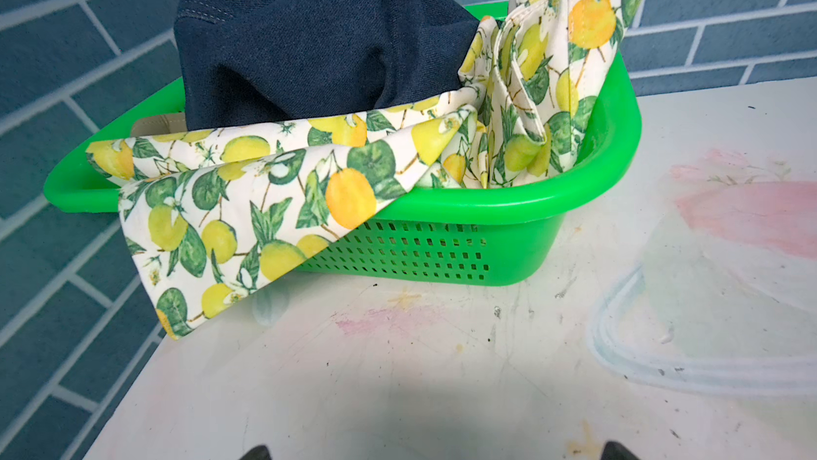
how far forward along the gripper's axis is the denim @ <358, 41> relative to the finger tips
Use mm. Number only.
179
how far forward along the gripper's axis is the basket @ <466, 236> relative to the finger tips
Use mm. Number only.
100
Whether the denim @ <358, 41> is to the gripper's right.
Nope.
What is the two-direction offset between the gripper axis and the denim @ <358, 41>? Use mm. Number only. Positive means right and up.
-49, 106
